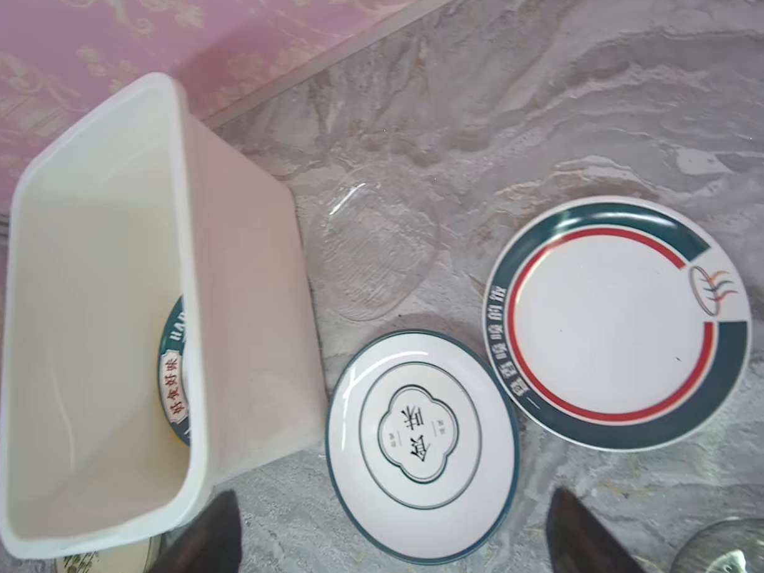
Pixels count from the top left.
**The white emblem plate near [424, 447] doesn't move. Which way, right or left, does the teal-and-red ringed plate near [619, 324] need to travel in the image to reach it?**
left

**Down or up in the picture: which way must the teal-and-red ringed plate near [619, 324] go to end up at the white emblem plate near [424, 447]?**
down

